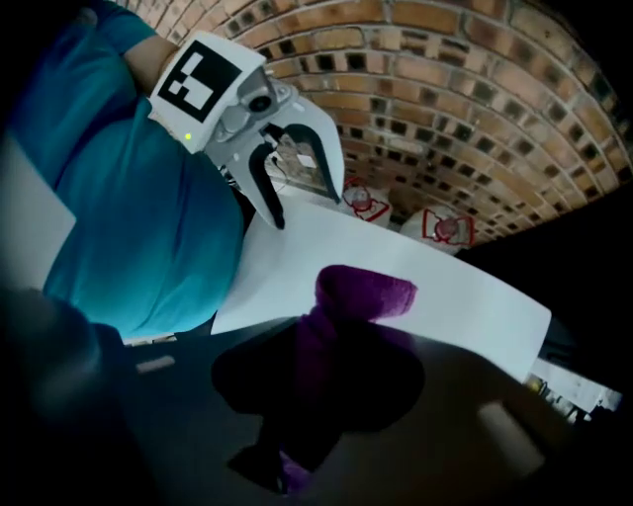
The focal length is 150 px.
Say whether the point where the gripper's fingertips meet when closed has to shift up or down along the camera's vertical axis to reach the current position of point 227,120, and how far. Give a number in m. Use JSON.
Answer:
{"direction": "up", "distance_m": 0.162}

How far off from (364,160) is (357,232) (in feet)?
1.473

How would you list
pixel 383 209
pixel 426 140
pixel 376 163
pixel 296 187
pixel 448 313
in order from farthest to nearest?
1. pixel 296 187
2. pixel 383 209
3. pixel 376 163
4. pixel 426 140
5. pixel 448 313

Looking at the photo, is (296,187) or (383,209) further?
(296,187)

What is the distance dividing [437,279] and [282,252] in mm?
280

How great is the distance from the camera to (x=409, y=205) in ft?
2.165

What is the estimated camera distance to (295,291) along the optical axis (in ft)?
0.870

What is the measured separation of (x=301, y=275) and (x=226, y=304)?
0.209 meters

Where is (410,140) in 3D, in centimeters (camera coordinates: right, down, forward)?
(27.1, -31.1, 34.3)

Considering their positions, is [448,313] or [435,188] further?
[435,188]

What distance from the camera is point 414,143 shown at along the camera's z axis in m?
0.345

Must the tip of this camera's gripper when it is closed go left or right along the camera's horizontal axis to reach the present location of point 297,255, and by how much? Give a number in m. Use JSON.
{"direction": "left", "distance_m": 0.033}

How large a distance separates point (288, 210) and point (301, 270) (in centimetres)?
12.5

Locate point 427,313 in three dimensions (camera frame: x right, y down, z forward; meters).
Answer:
(0.177, 0.109, 0.199)

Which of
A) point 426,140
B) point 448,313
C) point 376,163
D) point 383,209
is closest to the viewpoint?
point 448,313

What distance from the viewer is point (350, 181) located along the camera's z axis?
727 mm

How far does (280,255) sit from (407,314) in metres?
0.249

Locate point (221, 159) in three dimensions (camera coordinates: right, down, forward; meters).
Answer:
(-0.097, -0.086, 0.120)

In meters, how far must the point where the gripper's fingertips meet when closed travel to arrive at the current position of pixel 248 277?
0.239

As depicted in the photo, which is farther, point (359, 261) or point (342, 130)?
point (342, 130)

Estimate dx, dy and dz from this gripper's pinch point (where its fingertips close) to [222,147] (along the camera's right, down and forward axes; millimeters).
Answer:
(-86, -148, 7)

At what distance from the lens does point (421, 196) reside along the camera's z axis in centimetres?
54.9

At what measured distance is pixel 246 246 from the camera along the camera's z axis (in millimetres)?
312

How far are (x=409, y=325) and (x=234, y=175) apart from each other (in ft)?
1.028

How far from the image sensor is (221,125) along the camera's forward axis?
0.313ft

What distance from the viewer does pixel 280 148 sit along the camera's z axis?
0.714 m

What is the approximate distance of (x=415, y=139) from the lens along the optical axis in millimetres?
329
